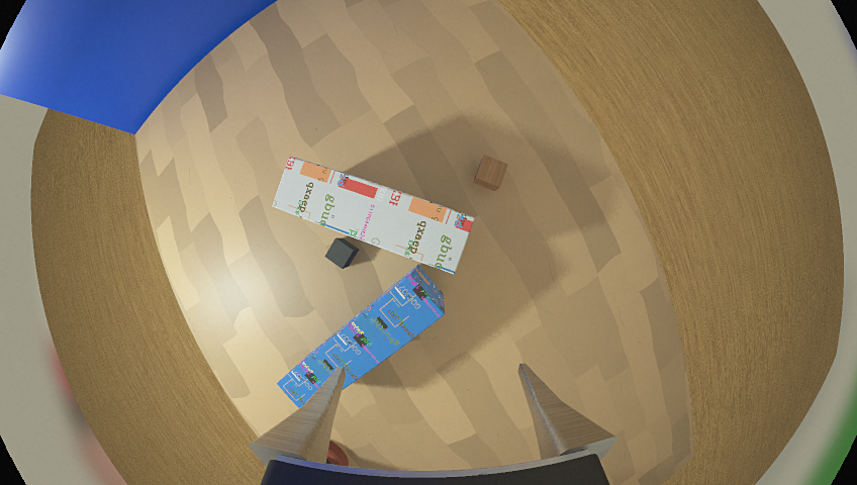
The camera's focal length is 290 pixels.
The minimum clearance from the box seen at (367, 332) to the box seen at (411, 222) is 0.013 m.
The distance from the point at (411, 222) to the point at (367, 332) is 0.098 m.
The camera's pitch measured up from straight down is 3 degrees.
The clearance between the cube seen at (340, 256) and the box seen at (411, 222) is 0.015 m.
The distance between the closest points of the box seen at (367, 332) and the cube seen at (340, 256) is 0.046 m.
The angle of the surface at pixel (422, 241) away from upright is 90 degrees.
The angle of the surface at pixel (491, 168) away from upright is 90 degrees.
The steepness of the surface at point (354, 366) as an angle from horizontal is 0 degrees.
